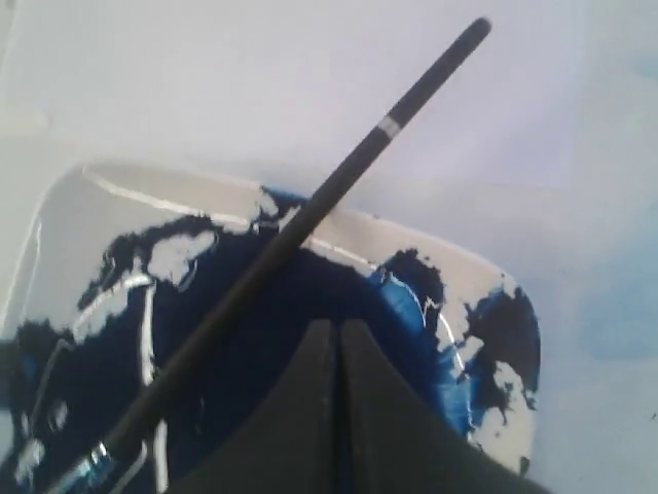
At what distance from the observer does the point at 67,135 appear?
0.274 metres

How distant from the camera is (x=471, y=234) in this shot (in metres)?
0.237

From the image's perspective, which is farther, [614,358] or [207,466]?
[614,358]

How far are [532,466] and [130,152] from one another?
9.57 inches

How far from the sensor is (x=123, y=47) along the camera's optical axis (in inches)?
10.86

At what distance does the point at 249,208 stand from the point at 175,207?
39 mm

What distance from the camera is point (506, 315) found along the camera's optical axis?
0.215m

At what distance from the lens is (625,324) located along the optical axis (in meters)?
0.223

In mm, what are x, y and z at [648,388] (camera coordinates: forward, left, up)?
(218, -136, -69)

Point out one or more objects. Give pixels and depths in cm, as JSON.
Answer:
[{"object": "white tray", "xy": [62, 206], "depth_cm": 26.0}, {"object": "black brush", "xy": [299, 220], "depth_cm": 22.9}, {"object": "white paper", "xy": [258, 83], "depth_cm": 26.2}]

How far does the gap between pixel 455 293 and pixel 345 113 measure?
0.337ft

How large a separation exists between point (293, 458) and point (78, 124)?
258 millimetres

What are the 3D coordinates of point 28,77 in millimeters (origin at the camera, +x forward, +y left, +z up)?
(282, 165, 81)

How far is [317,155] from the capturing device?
0.828 feet

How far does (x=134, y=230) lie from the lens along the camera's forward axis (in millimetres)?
249

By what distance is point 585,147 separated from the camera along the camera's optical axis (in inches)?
9.25

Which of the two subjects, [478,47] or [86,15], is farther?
[86,15]

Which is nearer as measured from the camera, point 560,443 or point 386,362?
point 386,362
